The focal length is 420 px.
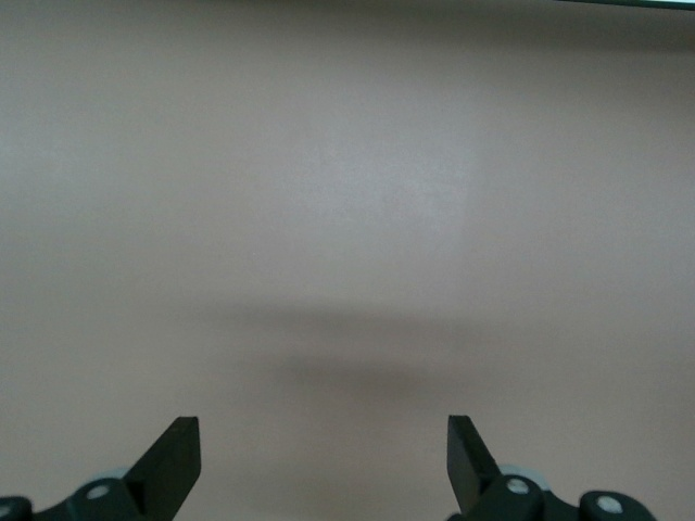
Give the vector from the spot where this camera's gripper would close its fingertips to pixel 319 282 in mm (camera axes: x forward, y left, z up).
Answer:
(392, 31, 39)

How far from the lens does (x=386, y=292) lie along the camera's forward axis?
553 millimetres

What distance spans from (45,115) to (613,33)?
736mm

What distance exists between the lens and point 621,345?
0.544 m

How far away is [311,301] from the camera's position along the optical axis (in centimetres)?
55.9

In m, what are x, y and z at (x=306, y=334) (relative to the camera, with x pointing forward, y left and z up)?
(0.563, 0.059, -0.093)

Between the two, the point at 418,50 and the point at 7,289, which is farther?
the point at 7,289

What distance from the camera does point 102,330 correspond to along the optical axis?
1.893ft

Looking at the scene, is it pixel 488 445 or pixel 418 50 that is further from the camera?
pixel 488 445

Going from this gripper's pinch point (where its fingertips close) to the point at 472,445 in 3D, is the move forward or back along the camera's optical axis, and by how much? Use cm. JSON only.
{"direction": "back", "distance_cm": 3.9}

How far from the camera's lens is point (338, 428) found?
1.879 ft

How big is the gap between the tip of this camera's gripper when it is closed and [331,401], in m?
0.424

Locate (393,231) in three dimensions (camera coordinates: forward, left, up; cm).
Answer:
(54.6, -5.5, 4.3)

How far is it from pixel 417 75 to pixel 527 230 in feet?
0.792

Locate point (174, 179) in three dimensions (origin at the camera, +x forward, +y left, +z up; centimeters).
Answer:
(55.4, 23.3, 11.3)

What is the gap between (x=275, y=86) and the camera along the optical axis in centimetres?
53.8

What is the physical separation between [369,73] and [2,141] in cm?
49.8

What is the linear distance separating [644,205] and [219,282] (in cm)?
55.7

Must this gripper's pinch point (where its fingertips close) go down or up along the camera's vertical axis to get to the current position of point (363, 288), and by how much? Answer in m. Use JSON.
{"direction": "up", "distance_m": 0.032}

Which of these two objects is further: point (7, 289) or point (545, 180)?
point (7, 289)

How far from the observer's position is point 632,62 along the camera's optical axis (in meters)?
0.515

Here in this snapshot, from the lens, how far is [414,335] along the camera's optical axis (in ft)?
1.826

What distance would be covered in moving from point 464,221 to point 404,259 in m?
0.091

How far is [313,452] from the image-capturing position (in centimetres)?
57.7

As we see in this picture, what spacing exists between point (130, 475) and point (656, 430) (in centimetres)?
65.7
